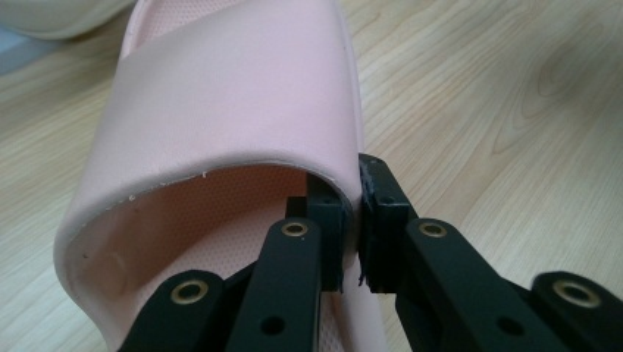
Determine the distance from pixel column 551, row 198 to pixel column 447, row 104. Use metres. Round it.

0.10 metres

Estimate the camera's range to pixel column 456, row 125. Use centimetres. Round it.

22 centimetres

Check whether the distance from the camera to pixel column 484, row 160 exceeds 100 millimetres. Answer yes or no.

yes

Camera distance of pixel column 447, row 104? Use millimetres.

223 millimetres

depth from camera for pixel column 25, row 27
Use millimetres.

150 millimetres

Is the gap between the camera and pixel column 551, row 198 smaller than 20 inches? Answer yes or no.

yes

